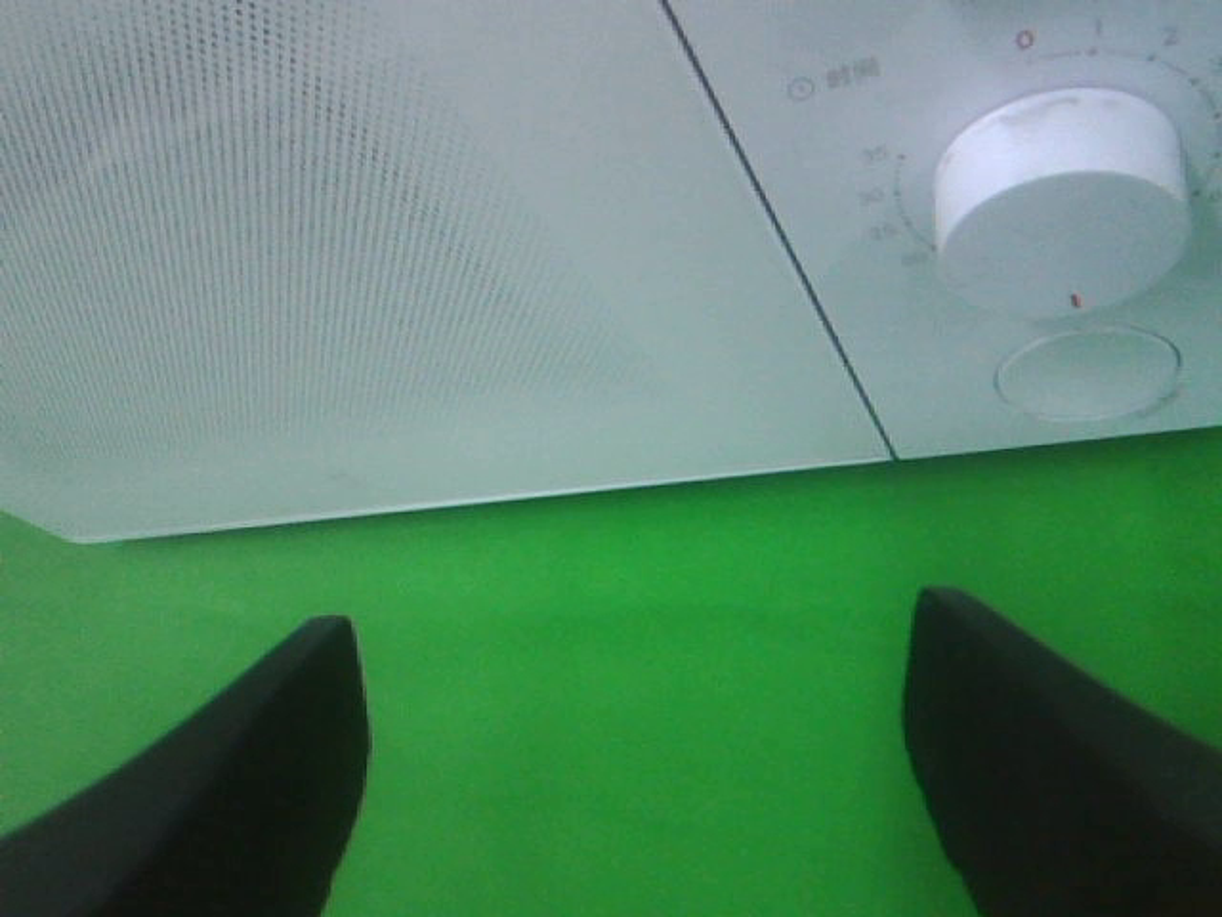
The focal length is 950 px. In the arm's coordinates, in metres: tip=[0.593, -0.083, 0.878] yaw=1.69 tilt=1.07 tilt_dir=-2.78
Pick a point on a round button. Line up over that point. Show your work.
Round button: pixel (1089, 375)
Spot straight below the gripper: (838, 890)
Offset right in the image: about 0.078 m
Offset up in the image: about 0.081 m
Image right, in the arm's axes = (cos(yaw), sin(yaw)) = (cos(1.69), sin(1.69)) = (-0.119, 0.993)
Image up, in the arm's axes = (-sin(yaw), cos(yaw)) = (-0.993, -0.119)
Move = offset right * image right + offset up * image up = 0.078 * (-0.119, 0.993) + 0.081 * (-0.993, -0.119) = (-0.090, 0.068) m
Target = tip + move = (0.593, -0.083) + (-0.090, 0.068) = (0.503, -0.015) m
Length of the move = sqrt((-0.090)^2 + 0.068^2) = 0.113 m
Lined up before moving (within 0.02 m)? 0.113 >= 0.02, so no
